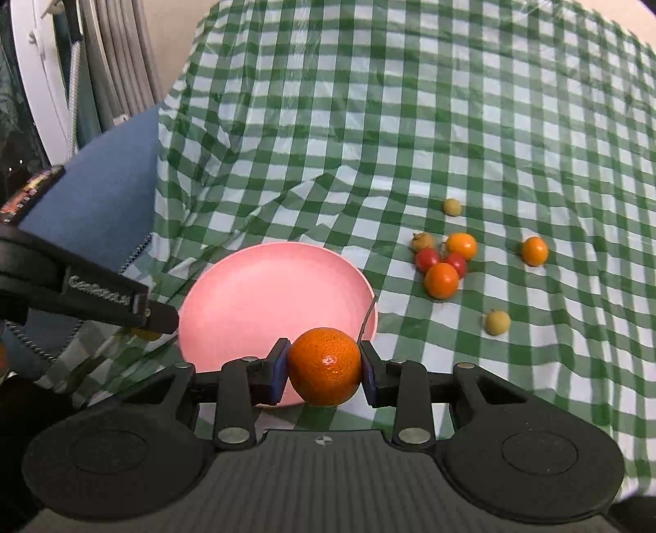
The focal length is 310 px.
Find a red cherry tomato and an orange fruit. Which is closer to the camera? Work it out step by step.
Red cherry tomato: pixel (427, 258), depth: about 30.1 cm
Orange fruit: pixel (324, 365), depth: about 11.0 cm
Depths: 11.0 < 30.1
Closer to the camera: orange fruit
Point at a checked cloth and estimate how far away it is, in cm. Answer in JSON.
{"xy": [331, 124], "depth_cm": 45.7}
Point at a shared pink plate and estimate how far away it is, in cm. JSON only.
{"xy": [265, 293], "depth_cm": 28.9}
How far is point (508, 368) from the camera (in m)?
0.215
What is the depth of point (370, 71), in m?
0.425
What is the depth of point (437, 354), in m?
0.232
